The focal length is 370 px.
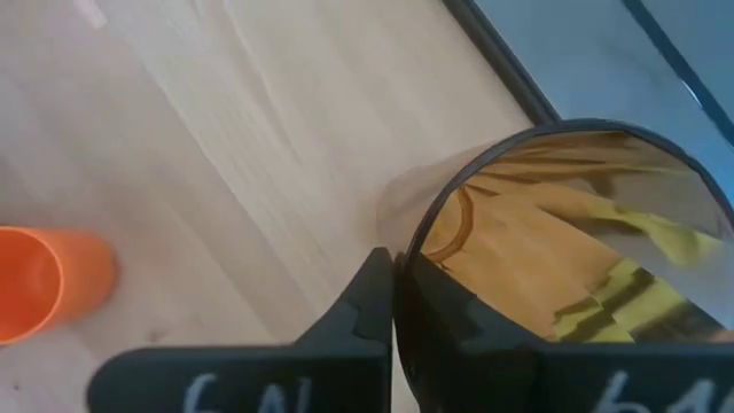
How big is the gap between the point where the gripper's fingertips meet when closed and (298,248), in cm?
15.0

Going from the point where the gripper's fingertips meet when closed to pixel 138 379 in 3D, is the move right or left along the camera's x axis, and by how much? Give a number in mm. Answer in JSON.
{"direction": "left", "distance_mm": 32}

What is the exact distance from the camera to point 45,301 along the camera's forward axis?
339 millimetres

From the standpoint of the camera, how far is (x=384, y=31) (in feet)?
0.88

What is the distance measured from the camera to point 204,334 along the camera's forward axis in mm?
368

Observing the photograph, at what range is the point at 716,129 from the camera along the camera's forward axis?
146.9cm

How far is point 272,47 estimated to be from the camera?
0.26m

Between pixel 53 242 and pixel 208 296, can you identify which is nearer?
pixel 53 242

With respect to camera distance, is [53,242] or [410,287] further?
[53,242]

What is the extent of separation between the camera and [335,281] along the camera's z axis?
250 mm

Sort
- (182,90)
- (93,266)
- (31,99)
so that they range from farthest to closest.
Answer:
(31,99) → (93,266) → (182,90)

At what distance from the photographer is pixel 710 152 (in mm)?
1471

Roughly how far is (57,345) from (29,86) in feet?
0.83

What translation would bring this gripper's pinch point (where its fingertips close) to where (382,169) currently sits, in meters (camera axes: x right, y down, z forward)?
(0.001, -0.043, 0.151)

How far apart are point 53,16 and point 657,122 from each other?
5.961ft

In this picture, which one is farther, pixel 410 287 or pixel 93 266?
pixel 93 266

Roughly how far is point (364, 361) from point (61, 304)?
1.098 ft

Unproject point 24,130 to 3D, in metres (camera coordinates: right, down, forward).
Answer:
(-0.331, -0.072, 0.358)

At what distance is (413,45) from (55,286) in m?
0.38

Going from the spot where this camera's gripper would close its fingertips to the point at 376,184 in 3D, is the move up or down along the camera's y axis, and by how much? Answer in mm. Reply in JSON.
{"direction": "up", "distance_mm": 32}

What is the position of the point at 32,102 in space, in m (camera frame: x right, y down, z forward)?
(-0.326, -0.099, 0.361)

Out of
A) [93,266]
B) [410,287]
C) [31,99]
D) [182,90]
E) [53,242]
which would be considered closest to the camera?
[410,287]

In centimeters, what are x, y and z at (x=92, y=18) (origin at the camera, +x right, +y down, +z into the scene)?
(-27.8, -18.9, 37.5)

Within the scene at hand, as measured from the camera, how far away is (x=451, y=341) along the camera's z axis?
0.06 m

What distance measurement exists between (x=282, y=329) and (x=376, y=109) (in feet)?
0.81

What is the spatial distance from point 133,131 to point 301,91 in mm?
223

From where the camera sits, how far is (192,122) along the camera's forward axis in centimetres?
24.4
